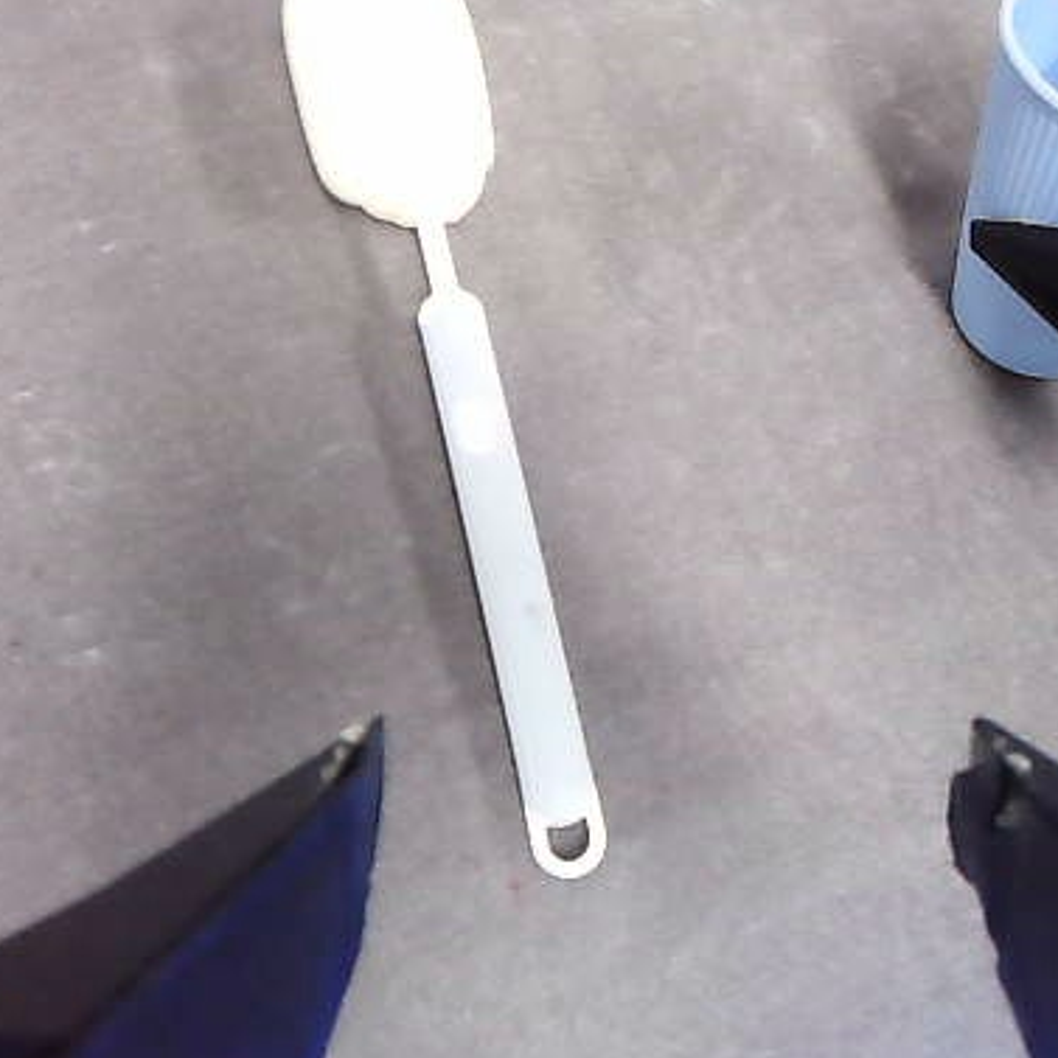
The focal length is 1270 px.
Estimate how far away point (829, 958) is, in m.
0.328
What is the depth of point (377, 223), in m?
0.397
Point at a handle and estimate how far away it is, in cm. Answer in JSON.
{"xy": [562, 815], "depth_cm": 31.9}
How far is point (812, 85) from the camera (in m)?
0.455
